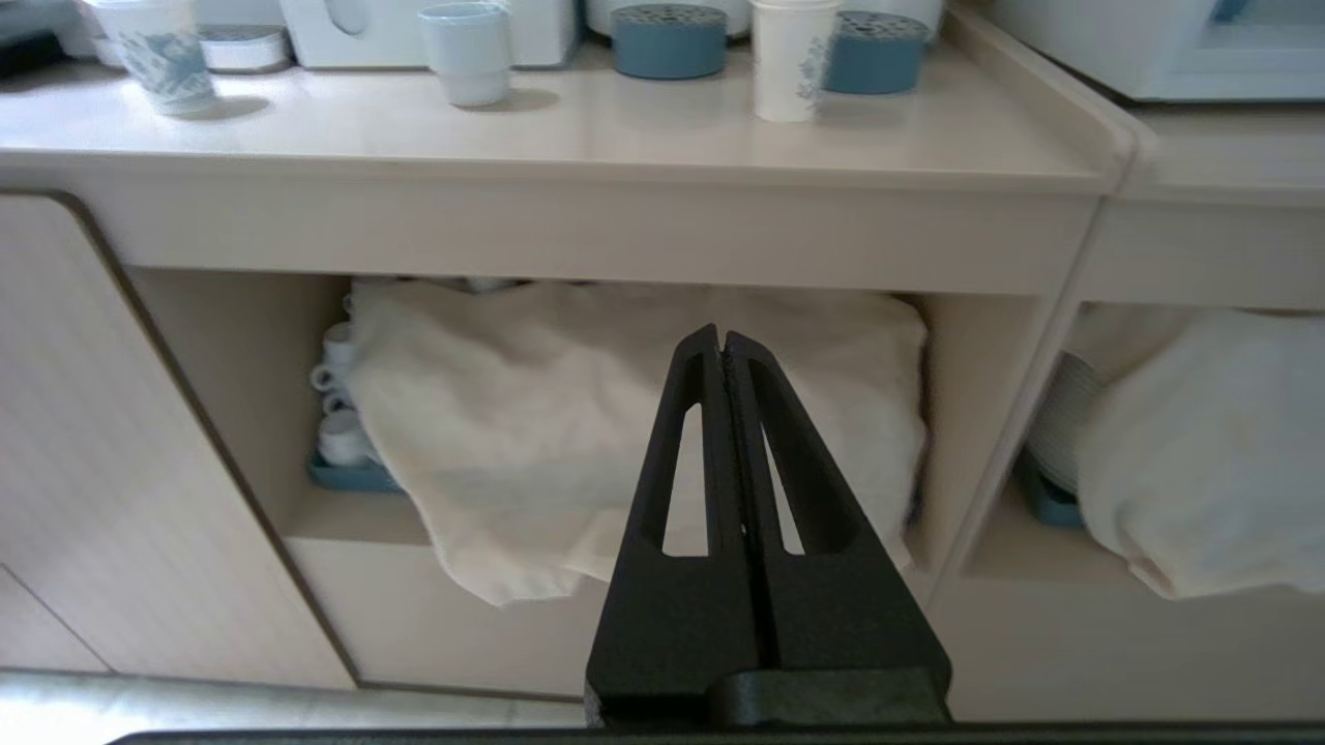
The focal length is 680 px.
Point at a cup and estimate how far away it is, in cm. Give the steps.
Position in the image: (467, 42)
Endpoints: (429, 58), (508, 49)
Size in pixels = sqrt((508 - 429)^2 + (58 - 49)^2) = 80 px
True size: about 6.7 cm
Depth = focal length * true size / size in pixels = 680 * 6.7 / 80 = 57.0 cm
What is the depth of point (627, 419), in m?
0.785
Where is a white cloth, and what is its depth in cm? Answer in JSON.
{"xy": [508, 379], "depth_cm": 80.9}
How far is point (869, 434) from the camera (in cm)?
78.7
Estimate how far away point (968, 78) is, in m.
0.675
